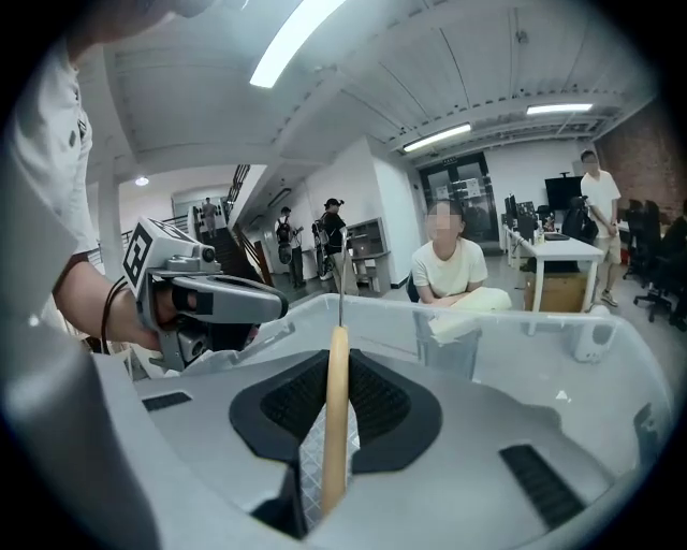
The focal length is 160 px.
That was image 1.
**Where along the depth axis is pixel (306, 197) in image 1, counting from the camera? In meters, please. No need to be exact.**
about 3.4 m

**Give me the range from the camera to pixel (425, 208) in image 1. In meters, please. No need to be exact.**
about 3.6 m

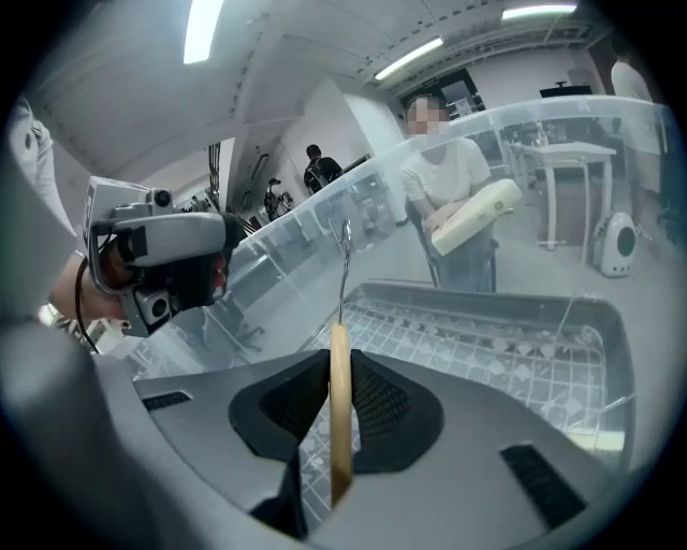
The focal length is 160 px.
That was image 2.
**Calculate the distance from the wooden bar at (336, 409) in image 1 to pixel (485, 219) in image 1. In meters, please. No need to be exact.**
about 4.5 m

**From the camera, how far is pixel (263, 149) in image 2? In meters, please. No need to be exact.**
about 2.7 m

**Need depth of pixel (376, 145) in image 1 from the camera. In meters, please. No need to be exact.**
about 2.3 m

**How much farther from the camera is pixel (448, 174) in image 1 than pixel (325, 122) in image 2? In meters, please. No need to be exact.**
1.2 m

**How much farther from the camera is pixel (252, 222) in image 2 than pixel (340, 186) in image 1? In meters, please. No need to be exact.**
0.5 m

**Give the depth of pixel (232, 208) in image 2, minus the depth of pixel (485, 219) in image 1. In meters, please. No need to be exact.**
1.3 m

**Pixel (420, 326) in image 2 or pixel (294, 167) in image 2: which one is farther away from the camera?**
pixel (294, 167) in image 2

